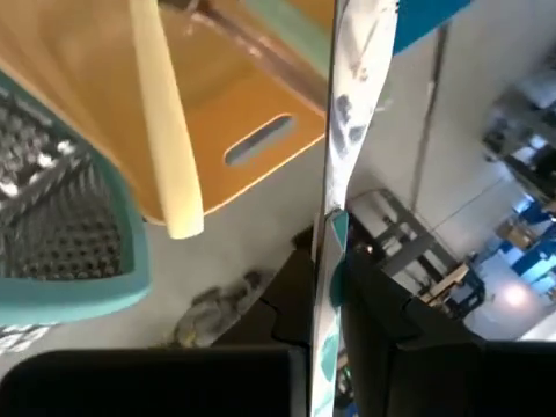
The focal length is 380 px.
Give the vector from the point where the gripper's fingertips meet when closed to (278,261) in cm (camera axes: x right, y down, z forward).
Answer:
(-0.6, 37.9, 275.2)

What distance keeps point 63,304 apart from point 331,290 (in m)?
0.095

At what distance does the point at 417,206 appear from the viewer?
354.4 cm

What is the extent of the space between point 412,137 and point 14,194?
8.483ft

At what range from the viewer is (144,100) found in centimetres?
15.3

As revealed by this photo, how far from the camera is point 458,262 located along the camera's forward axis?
8.354ft

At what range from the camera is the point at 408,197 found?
3.257 meters

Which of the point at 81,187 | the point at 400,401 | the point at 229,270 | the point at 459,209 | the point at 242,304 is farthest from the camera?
the point at 459,209

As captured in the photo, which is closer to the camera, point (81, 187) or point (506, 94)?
point (81, 187)

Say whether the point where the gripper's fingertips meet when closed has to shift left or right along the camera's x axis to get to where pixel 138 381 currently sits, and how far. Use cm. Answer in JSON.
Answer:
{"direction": "left", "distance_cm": 2.8}

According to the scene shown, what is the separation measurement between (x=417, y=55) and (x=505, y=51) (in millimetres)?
893

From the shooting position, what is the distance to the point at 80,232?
175 millimetres

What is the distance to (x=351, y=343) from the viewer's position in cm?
9.0

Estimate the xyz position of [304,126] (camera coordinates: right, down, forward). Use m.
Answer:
(0.015, -0.046, 0.212)

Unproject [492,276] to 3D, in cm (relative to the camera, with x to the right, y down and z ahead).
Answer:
(278.1, 87.5, 472.3)

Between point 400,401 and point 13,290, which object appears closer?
point 400,401

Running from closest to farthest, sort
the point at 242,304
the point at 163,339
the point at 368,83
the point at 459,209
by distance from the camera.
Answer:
the point at 368,83, the point at 163,339, the point at 242,304, the point at 459,209

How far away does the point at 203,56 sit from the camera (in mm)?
223

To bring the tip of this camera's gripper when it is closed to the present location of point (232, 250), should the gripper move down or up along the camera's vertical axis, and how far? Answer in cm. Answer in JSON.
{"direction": "down", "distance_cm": 24.6}

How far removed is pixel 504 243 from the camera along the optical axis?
4.784 meters

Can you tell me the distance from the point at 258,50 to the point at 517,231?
5503 millimetres

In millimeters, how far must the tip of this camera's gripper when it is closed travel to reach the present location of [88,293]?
92

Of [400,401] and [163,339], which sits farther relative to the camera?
[163,339]

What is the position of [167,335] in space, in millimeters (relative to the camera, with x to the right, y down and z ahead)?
(-786, 906, 2731)

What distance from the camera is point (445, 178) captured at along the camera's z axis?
3.416 metres

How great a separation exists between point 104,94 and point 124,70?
1.7cm

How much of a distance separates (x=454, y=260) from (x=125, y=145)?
2744mm
